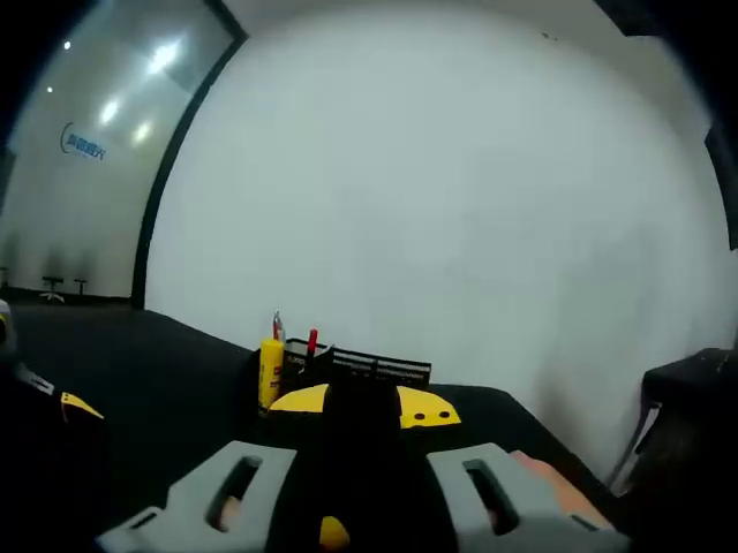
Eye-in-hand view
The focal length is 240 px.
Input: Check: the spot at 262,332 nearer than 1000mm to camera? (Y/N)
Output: Y
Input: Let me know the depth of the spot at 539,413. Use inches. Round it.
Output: 17in
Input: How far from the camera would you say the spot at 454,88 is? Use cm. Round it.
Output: 54cm
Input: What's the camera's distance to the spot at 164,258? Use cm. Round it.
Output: 66cm
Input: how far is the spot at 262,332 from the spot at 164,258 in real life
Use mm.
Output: 516mm
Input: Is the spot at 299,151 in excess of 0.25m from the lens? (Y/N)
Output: Y
